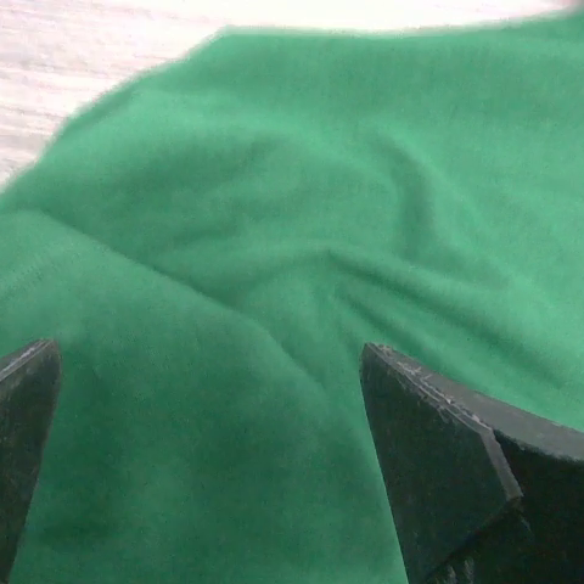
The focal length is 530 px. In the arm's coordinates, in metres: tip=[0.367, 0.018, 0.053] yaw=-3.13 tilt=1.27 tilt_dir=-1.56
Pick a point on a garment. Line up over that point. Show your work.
Garment: pixel (434, 220)
Where the gripper would land: (208, 379)
Error right in the image ≈ 0.085 m
Error up in the image ≈ 0.061 m
Image right, in the arm's axes = (cos(yaw), sin(yaw)) = (cos(-3.13), sin(-3.13)) = (-1.000, -0.012)
Image up, in the arm's axes = (-sin(yaw), cos(yaw)) = (0.012, -1.000)
Move = error right * image right + error up * image up = 0.085 * (-1.000, -0.012) + 0.061 * (0.012, -1.000) = (-0.084, -0.062) m
Goal = tip + move = (0.367, 0.018) + (-0.084, -0.062) = (0.283, -0.044) m
Length of the move = sqrt((-0.084)^2 + (-0.062)^2) = 0.104 m
Lined up already (within 0.02 m)? 0.104 >= 0.02, so no
